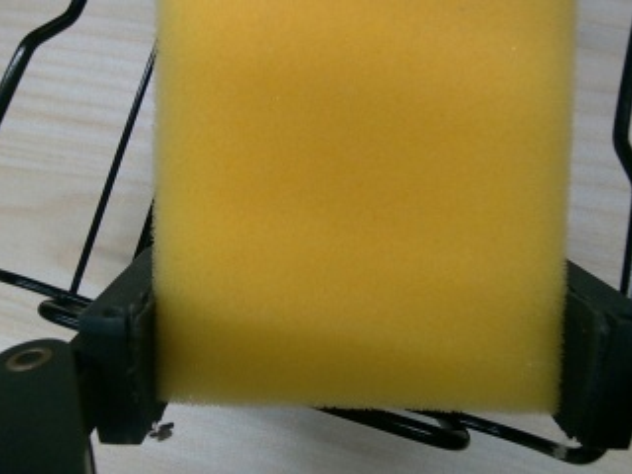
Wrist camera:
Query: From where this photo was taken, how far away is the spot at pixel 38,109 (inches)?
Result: 6.5 inches
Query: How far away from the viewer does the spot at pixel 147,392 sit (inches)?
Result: 2.8 inches
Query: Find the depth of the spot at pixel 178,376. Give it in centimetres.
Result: 7.4 centimetres
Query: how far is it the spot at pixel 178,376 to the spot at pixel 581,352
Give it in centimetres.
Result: 6.8 centimetres
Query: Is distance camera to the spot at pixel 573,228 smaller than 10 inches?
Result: yep
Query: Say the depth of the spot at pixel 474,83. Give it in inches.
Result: 2.8 inches
